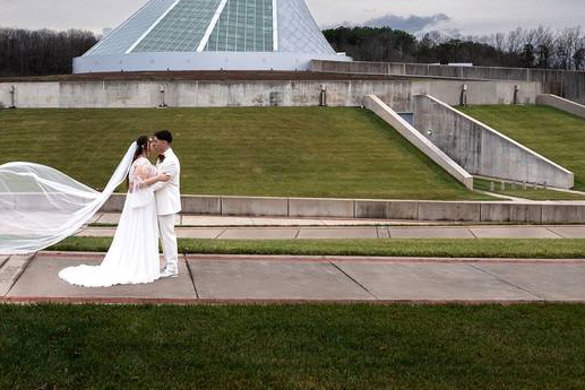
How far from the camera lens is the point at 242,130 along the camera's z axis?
73.8 feet

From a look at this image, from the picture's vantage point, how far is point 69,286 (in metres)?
7.13

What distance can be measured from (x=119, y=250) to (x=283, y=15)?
37.2 m

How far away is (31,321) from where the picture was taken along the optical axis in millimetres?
5807

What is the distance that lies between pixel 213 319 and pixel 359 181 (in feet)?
42.9

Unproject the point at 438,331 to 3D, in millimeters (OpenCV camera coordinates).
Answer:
(1264, 1182, 6046)

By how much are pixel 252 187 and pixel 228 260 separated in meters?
9.60

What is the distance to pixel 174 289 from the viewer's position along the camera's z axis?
716cm

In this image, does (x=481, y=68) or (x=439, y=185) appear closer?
(x=439, y=185)

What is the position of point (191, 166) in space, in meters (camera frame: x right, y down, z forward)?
(-3.00, -0.85, 19.49)

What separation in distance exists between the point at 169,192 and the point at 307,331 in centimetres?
271

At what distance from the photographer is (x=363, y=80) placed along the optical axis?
85.5 feet

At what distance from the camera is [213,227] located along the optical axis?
47.6 ft

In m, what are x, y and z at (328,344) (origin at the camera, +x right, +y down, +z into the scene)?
(0.29, 1.21, 5.63)

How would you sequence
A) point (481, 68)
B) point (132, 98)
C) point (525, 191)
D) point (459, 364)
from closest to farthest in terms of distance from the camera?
point (459, 364) < point (525, 191) < point (132, 98) < point (481, 68)

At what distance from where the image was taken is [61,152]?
20.3m

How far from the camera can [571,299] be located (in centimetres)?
744

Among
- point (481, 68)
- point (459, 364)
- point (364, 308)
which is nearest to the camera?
point (459, 364)

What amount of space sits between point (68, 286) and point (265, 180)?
11800 millimetres

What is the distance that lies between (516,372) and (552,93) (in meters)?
31.3

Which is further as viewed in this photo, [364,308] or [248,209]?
[248,209]

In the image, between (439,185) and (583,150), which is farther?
(583,150)

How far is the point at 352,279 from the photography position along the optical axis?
25.8ft
